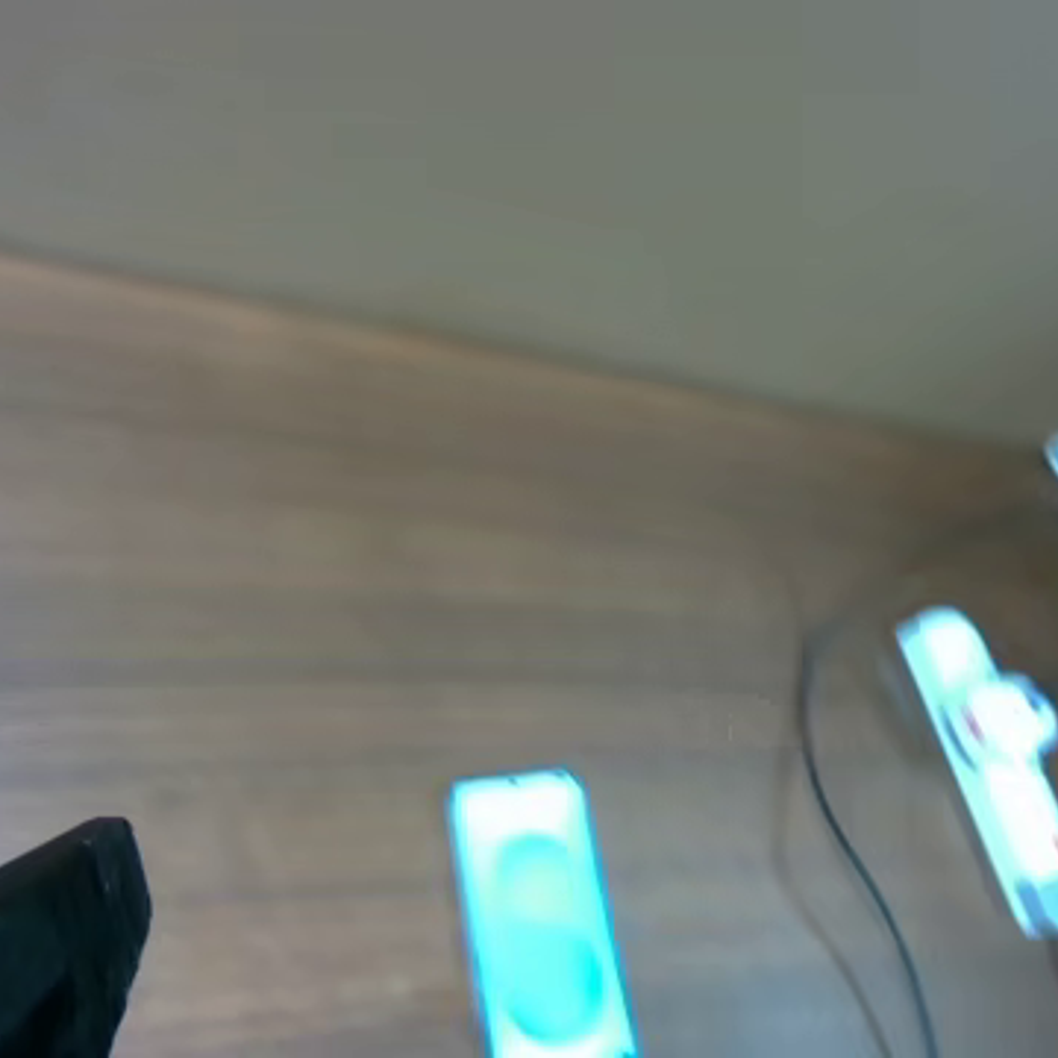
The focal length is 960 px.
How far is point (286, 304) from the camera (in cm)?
56.7
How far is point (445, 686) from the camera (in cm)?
49.3
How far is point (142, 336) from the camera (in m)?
0.512
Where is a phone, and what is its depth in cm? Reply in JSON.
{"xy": [545, 965], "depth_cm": 44.0}
